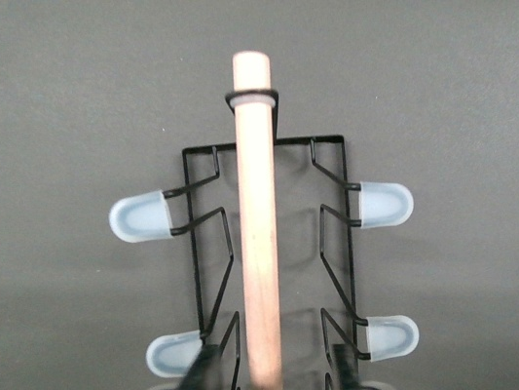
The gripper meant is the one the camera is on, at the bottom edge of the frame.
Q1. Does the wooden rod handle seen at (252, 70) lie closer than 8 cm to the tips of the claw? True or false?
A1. False.

